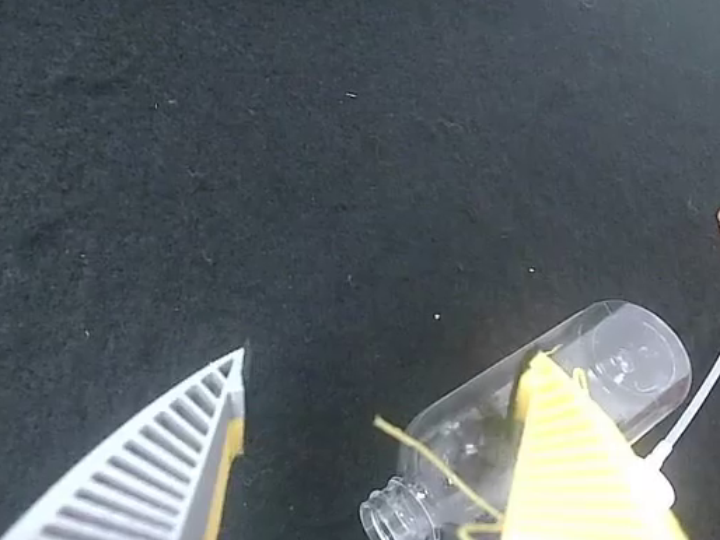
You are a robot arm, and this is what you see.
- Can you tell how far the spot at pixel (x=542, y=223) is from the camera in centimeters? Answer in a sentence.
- The spot at pixel (x=542, y=223) sits about 25.1 centimetres away.
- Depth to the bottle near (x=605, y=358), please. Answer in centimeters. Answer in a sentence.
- It's 18.4 centimetres away.
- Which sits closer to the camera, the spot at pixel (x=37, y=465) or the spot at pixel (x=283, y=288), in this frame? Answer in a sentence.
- The spot at pixel (x=37, y=465) is closest.
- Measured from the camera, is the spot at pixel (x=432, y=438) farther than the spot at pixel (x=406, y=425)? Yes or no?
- No
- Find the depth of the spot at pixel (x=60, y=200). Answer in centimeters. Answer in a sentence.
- Its depth is about 19.2 centimetres.
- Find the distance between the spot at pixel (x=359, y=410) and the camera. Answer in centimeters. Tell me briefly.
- Roughly 19.6 centimetres from the viewpoint.
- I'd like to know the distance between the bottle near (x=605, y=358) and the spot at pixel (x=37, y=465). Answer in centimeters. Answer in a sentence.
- It's about 15.7 centimetres.
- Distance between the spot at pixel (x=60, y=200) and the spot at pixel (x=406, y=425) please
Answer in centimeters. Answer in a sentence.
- It comes to 12.8 centimetres.
